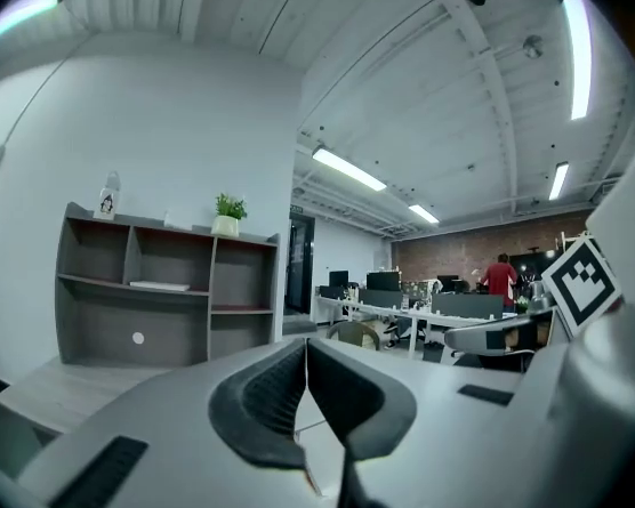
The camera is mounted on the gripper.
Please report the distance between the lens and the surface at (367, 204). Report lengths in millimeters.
Its depth is about 3503mm.
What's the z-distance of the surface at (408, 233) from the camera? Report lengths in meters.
Depth: 4.750m.
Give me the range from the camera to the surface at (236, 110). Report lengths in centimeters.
Roughly 72.6cm from the viewpoint.
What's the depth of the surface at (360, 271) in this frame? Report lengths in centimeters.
Around 459.1cm.
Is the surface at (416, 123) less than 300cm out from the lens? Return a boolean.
True
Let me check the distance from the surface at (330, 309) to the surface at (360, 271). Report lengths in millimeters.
1365mm or so.
